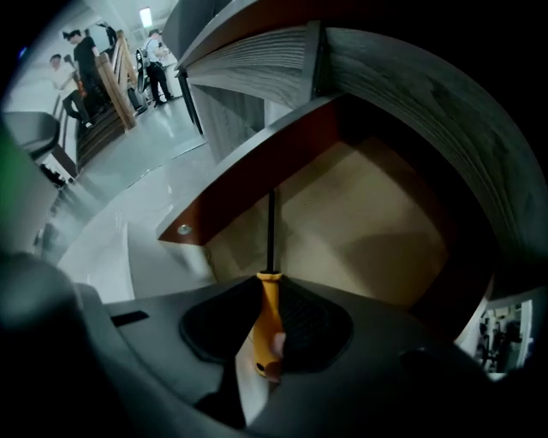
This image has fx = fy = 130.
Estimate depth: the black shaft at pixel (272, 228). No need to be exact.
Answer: around 11 centimeters
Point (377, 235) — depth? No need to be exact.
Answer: around 9 centimeters
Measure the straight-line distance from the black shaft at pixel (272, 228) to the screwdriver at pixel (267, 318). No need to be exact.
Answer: around 8 centimeters
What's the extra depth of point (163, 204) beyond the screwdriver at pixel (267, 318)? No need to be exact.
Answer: around 62 centimeters
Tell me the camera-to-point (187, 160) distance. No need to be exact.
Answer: around 64 centimeters
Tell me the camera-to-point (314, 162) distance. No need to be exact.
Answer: around 12 centimeters
